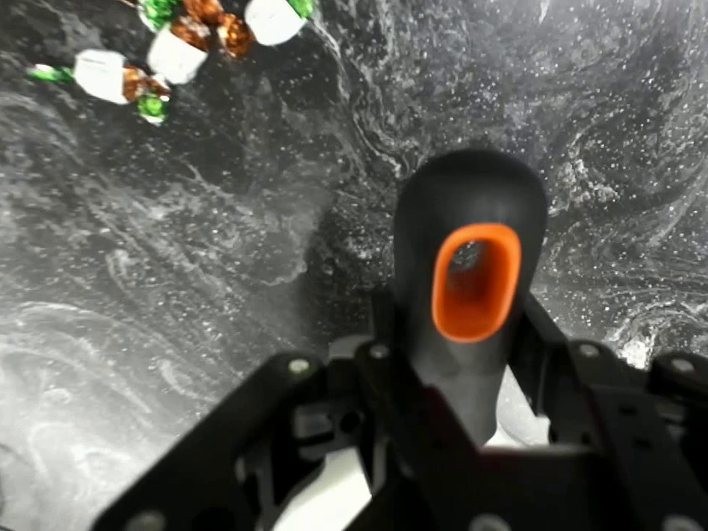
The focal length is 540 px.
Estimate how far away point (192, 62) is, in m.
0.227
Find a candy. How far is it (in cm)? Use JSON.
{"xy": [269, 23], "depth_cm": 21.6}
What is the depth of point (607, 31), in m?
0.236
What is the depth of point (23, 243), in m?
0.296
